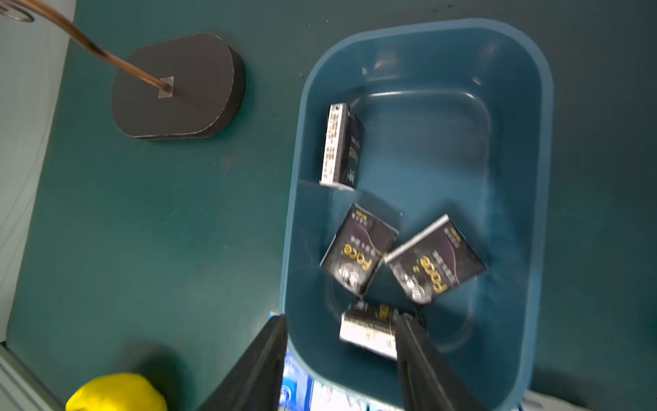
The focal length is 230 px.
| one of the tissue packets measured width | 61 millimetres |
| camera-nearest of the box and the tissue packets | The box |
